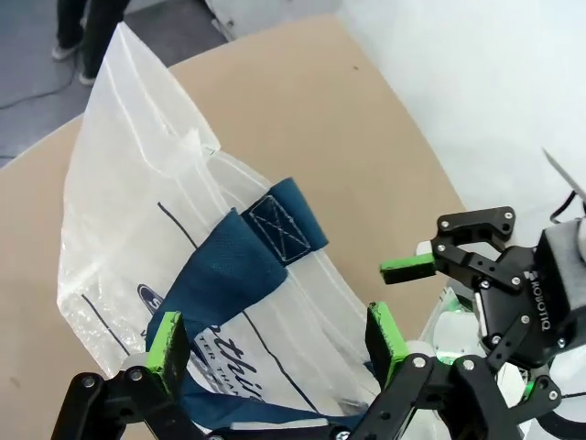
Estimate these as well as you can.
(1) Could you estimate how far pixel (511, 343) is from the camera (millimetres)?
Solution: 146 millimetres
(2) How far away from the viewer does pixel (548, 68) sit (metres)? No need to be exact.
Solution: 0.72 metres
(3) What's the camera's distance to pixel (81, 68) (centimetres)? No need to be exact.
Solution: 105 centimetres
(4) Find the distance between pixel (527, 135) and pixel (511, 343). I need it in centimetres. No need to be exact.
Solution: 108 centimetres
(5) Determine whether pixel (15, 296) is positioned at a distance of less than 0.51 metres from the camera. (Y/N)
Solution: Y
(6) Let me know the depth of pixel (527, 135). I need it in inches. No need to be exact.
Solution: 36 inches
